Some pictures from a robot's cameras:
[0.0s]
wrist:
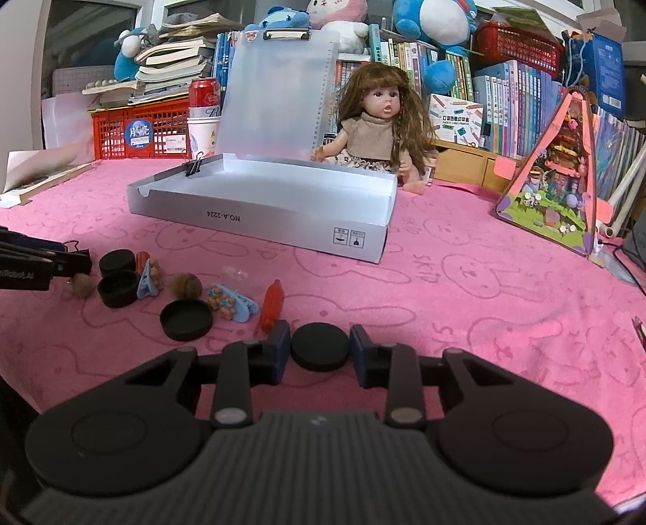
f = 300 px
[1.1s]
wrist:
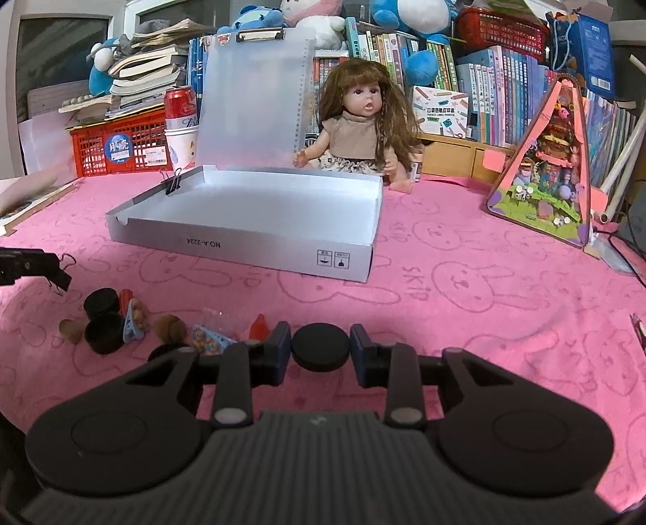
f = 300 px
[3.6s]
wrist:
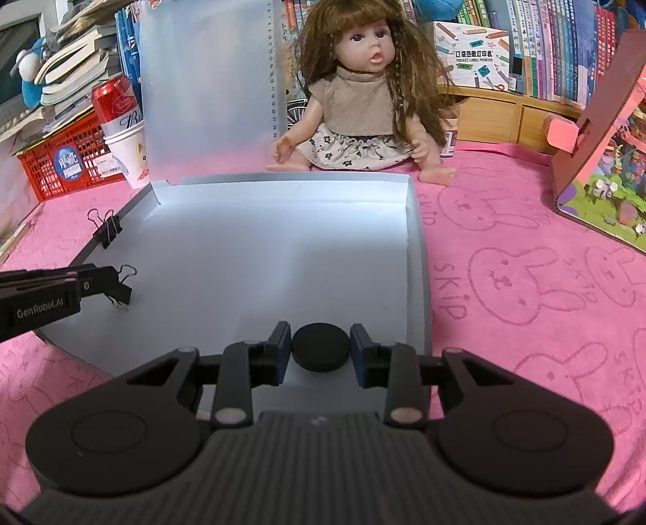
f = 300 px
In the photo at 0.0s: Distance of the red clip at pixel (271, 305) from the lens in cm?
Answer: 18.3
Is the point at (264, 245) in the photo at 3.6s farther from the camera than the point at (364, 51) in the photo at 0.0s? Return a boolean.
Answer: false
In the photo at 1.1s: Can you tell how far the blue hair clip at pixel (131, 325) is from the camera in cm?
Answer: 17.2
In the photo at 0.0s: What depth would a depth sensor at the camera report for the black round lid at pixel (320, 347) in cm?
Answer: 16.1
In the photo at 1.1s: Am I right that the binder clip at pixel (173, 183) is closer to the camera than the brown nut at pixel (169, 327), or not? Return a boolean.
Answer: false
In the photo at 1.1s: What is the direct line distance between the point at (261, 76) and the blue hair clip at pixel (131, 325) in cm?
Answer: 51.5
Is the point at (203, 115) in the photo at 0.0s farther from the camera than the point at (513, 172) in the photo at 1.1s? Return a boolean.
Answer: true
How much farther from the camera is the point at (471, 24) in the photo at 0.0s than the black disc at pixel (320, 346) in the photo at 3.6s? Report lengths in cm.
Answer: 33.8
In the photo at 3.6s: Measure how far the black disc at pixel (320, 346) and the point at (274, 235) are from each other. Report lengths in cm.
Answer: 12.1
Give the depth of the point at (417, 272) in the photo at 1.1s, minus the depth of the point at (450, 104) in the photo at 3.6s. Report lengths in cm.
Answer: -4.5
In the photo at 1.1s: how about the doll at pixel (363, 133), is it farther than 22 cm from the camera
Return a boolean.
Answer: true
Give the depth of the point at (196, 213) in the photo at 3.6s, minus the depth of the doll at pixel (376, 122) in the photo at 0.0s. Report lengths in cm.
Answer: -19.1
